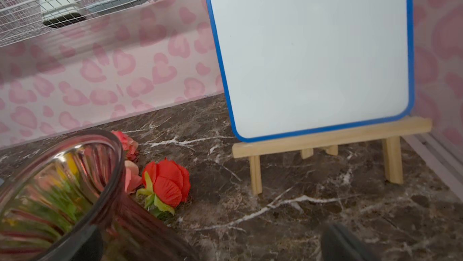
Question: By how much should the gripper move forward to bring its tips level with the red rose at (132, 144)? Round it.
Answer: around 32 centimeters

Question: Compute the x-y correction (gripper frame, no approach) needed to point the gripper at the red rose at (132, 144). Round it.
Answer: 16 centimeters left, 18 centimeters down

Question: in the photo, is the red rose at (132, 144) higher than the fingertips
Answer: yes

